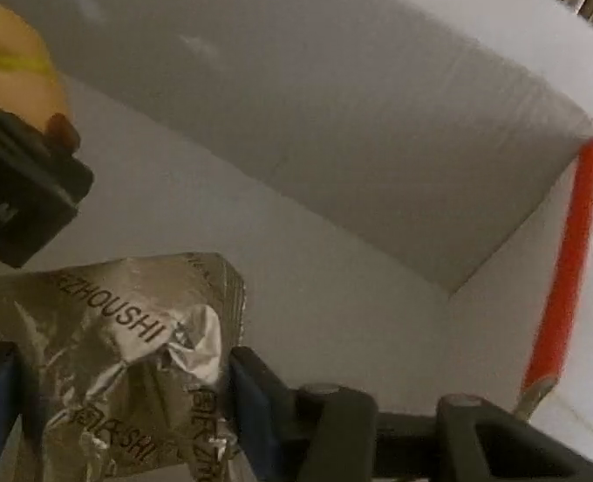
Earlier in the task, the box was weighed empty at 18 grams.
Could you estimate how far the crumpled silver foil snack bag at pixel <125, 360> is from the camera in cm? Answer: Close to 11.7 centimeters.
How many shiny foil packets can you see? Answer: There is one shiny foil packet.
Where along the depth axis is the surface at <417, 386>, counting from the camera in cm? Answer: Its depth is about 25.8 centimeters.
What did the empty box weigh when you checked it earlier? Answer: 18 grams.
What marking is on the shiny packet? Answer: It has dark printed lettering, including the letters "ZHOUSHI".
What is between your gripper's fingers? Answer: A shiny foil packet.
